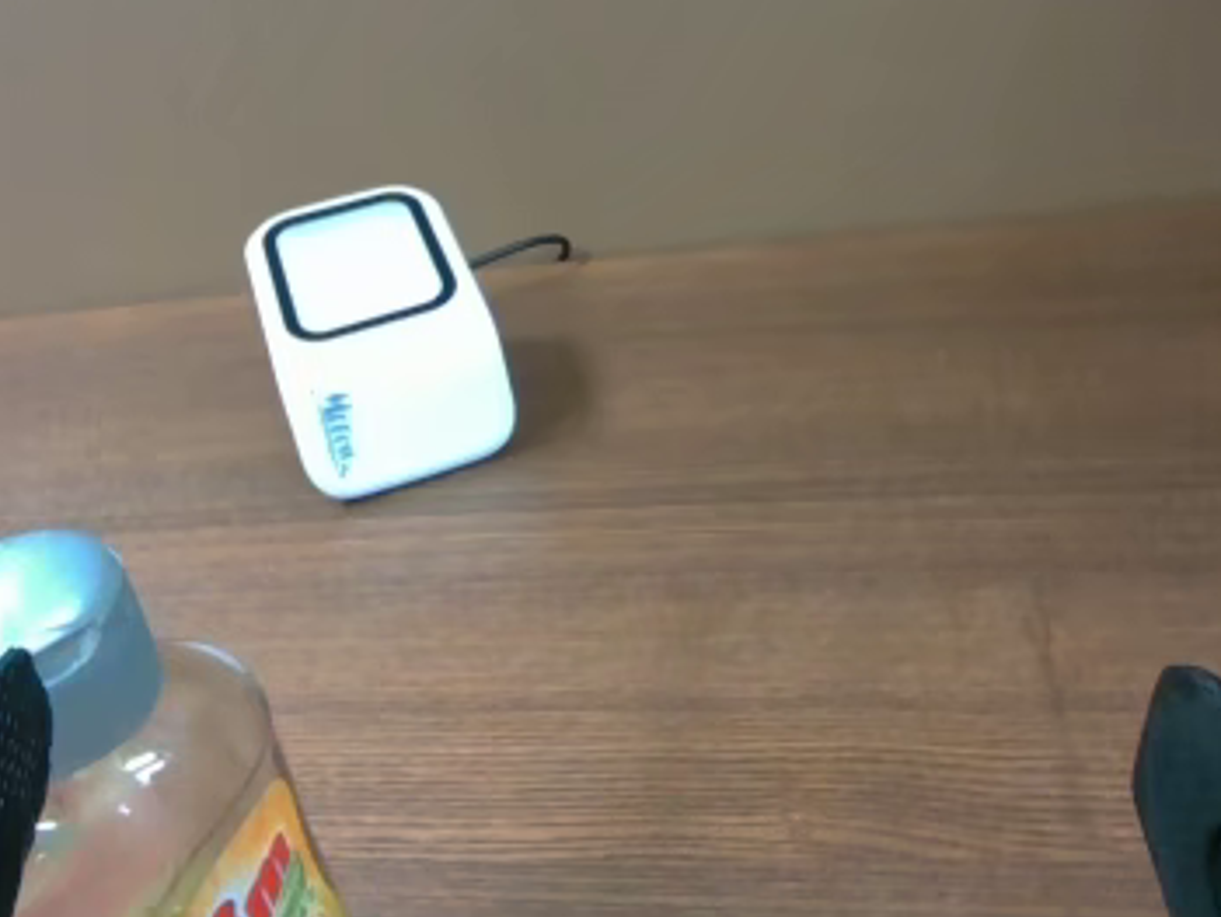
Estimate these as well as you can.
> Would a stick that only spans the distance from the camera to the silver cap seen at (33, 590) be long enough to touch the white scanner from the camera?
No
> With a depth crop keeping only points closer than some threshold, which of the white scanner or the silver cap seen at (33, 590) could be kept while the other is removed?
The silver cap
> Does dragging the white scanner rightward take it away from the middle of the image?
No
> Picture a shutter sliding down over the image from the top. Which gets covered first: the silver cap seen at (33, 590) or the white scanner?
The white scanner
